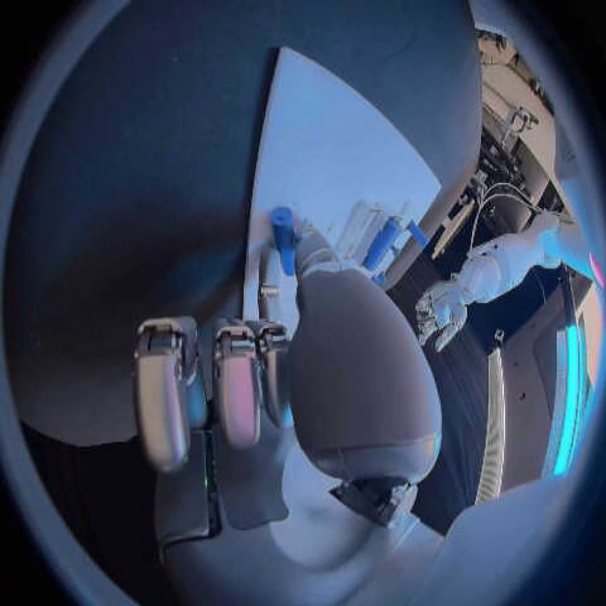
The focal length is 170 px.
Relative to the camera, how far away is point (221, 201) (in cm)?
8.3

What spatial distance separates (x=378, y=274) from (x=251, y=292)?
28.9 cm

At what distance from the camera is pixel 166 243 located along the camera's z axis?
7.6cm

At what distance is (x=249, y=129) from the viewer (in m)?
0.07

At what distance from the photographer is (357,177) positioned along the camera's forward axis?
12.8 centimetres

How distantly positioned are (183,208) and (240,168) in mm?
35

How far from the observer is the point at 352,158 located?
11.0 cm

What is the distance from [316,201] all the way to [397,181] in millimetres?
118

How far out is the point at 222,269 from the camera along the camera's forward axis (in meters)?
0.12

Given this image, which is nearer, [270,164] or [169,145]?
[169,145]

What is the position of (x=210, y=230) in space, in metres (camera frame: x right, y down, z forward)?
(-0.054, -0.034, 0.090)

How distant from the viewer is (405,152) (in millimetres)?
132

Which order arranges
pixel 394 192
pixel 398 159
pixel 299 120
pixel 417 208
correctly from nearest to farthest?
pixel 299 120, pixel 398 159, pixel 394 192, pixel 417 208

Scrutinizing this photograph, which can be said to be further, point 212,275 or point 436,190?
point 436,190

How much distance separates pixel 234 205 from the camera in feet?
0.29

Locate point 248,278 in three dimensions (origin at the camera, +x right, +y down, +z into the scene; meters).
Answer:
(-0.043, -0.016, 0.138)

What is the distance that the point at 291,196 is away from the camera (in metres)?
0.11

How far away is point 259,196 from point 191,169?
1.66 inches

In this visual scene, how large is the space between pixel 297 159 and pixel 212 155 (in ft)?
0.16

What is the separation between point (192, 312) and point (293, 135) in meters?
0.12

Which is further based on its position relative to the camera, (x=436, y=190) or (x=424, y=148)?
(x=436, y=190)

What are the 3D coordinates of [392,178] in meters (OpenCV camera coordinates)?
(0.101, -0.108, 0.152)

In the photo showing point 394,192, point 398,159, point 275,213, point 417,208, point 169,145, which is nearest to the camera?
point 169,145
